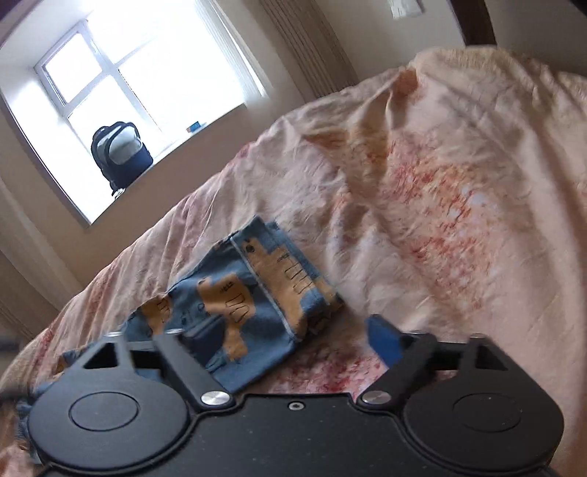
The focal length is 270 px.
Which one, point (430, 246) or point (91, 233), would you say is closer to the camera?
point (430, 246)

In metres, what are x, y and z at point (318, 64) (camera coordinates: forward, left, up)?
(1.286, -0.129, 1.066)

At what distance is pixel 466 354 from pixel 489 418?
0.111 ft

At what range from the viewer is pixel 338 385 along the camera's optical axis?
0.146 meters

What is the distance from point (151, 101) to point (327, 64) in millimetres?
1443

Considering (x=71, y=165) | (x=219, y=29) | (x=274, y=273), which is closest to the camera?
(x=274, y=273)

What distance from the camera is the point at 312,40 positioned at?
3.939 feet

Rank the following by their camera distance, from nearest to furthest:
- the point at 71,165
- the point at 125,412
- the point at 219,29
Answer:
the point at 125,412 < the point at 219,29 < the point at 71,165

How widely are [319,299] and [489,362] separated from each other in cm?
12.4

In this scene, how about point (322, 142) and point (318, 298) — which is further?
point (322, 142)

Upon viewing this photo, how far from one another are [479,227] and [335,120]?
0.979 feet

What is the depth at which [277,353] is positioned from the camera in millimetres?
181

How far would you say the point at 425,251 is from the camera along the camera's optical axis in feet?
0.604

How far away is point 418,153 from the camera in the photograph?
24.4 cm

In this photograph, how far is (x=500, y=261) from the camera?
5.21 inches

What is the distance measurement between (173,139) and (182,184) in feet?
2.028

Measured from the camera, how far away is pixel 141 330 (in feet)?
0.874

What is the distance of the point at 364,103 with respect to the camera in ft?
1.261

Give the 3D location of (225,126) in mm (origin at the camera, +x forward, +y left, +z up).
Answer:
(1507, 432, 769)

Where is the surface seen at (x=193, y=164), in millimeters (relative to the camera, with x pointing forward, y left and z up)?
(1568, 643, 548)

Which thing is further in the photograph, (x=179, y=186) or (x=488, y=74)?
(x=179, y=186)

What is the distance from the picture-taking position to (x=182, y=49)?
5.346 feet

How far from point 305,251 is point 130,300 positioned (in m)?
0.282
